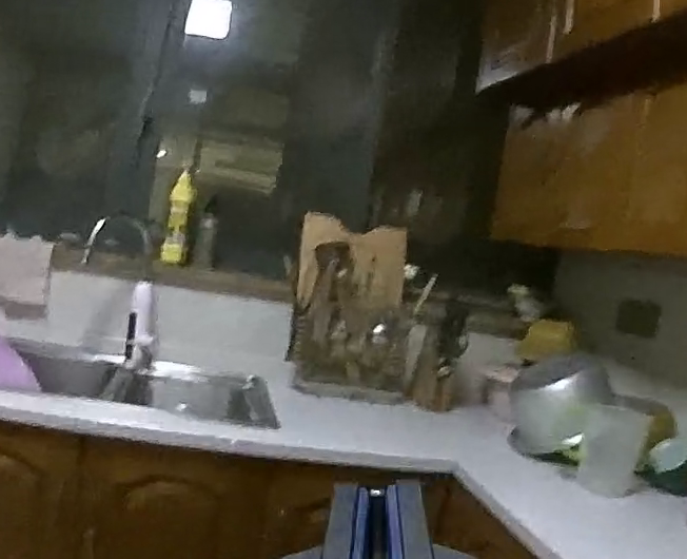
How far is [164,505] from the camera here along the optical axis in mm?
1133

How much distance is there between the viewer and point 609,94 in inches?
54.16

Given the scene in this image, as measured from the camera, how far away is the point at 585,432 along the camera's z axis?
1.156 m

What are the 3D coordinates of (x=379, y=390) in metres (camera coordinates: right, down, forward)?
(0.091, 0.278, 1.617)

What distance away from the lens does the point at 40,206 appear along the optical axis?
67.60 inches

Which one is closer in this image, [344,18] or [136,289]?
[136,289]

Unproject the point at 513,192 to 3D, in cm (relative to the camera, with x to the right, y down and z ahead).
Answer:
(47.7, -25.0, 178.7)

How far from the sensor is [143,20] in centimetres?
176.7

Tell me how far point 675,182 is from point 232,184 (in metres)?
1.185

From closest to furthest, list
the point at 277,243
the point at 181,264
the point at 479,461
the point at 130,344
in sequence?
the point at 479,461
the point at 130,344
the point at 181,264
the point at 277,243

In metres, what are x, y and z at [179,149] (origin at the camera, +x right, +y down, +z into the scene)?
(-0.467, -0.375, 1.798)

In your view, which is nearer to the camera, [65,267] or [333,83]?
[65,267]

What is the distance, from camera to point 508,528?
980 mm

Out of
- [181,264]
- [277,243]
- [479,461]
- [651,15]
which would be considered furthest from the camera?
[277,243]

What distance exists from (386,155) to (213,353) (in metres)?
0.771

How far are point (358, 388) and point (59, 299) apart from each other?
2.657 feet

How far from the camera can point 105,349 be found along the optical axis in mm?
1606

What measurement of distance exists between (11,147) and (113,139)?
12.40 inches

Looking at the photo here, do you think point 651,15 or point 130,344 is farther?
point 130,344

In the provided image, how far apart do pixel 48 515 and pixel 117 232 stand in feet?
2.640

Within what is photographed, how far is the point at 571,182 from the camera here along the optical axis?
149.7 cm

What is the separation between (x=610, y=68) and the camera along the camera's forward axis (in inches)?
52.21

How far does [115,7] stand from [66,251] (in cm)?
75.6
